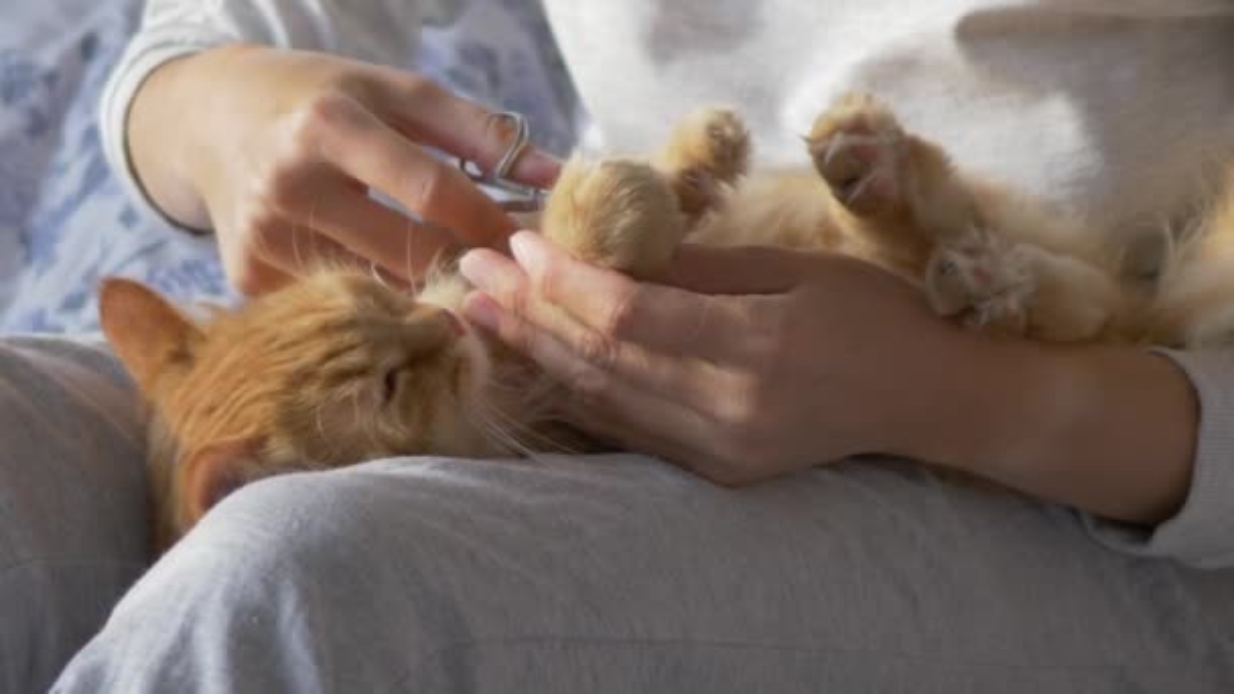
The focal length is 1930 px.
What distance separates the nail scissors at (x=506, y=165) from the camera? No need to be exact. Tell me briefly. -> The range from the camera to the nail scissors at (x=506, y=165) is 610 millimetres.
